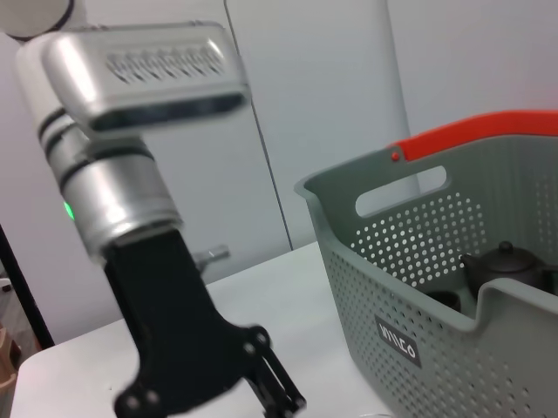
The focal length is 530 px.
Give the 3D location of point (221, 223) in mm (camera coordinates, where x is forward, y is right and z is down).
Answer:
(825, -99, 18)

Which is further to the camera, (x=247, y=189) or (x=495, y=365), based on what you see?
(x=247, y=189)

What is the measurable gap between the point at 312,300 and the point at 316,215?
25.5 cm

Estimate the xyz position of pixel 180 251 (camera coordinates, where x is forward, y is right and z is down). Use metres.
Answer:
(0.292, -0.057, 0.022)

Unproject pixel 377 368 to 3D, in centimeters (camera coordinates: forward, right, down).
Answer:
(44.7, 7.8, 13.2)

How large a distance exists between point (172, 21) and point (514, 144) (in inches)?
18.24

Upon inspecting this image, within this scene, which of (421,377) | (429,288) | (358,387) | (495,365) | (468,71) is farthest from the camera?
(468,71)

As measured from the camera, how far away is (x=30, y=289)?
771mm

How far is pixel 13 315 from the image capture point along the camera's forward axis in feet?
9.022

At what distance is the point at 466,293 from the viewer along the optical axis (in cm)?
59.0

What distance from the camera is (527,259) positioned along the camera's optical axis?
544 mm

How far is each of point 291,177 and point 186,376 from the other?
58.5 cm

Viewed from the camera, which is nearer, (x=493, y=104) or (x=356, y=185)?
(x=356, y=185)

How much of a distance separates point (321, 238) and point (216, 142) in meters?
0.371

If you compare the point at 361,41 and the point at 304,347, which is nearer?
the point at 304,347

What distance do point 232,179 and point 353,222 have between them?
1.043 ft

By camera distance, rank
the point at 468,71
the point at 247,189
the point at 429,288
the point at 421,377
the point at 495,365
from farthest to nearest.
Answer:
the point at 247,189, the point at 468,71, the point at 429,288, the point at 421,377, the point at 495,365

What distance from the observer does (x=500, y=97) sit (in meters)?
0.660

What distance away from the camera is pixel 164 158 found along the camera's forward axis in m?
0.773

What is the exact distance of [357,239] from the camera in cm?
54.3

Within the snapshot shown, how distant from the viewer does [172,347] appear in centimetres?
27.4

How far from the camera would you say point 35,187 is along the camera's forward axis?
2.411 feet

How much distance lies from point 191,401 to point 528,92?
0.531 m
